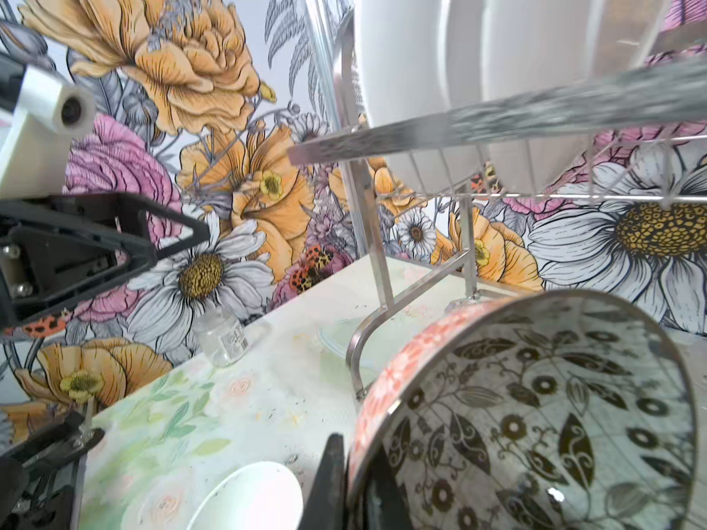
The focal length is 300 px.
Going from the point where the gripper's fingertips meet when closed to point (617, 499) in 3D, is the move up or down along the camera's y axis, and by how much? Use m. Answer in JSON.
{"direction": "down", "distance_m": 0.025}

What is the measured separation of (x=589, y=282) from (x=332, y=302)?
1.574 ft

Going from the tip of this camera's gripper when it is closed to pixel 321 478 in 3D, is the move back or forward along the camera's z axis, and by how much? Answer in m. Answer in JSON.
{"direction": "back", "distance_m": 0.022}

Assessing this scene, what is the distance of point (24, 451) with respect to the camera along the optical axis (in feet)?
1.414

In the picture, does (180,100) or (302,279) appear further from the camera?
(302,279)

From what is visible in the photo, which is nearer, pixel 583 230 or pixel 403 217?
pixel 583 230

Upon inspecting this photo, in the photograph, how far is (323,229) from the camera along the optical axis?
33.06 inches

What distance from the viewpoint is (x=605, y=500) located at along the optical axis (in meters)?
0.107

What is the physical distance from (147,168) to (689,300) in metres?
0.893

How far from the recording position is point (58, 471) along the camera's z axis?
0.446m

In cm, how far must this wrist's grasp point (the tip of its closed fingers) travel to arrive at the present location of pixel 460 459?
6.3

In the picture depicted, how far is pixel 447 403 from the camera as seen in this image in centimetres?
12.4

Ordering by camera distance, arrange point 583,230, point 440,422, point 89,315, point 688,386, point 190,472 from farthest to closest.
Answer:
1. point 89,315
2. point 583,230
3. point 190,472
4. point 440,422
5. point 688,386

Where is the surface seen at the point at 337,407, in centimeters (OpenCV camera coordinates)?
(-2.4, 19.5, 42.3)

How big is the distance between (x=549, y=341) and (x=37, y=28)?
0.756 meters

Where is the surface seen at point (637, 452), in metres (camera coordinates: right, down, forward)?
(0.101, 0.062, 0.102)

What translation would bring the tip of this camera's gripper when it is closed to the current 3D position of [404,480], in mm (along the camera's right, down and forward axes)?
(21, 25, 23)

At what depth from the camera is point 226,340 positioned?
1.829 ft

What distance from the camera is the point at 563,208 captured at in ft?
1.561

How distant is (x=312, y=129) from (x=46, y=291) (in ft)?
2.241

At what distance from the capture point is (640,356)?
0.092 meters

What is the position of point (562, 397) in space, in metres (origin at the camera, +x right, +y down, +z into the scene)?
(0.086, 0.051, 0.120)

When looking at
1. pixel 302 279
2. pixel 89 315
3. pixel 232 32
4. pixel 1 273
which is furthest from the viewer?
pixel 302 279

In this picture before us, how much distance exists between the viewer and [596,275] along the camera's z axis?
474mm

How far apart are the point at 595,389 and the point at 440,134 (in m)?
0.107

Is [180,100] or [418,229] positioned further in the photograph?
[418,229]

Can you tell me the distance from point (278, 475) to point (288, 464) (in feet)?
0.218
